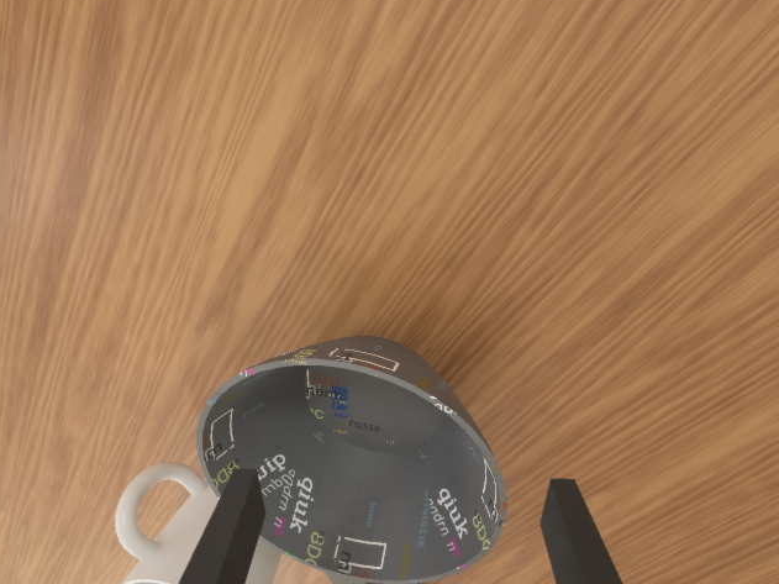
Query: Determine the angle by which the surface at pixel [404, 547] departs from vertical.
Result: Roughly 24 deg
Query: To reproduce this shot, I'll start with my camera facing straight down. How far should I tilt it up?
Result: Roughly 31 deg
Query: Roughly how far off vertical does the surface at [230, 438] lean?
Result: Roughly 24 deg
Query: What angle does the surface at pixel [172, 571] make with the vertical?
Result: Roughly 2 deg
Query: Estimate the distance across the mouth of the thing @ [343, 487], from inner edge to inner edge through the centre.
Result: Roughly 0.13 meters
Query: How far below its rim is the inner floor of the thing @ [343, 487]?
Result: Roughly 0.05 meters
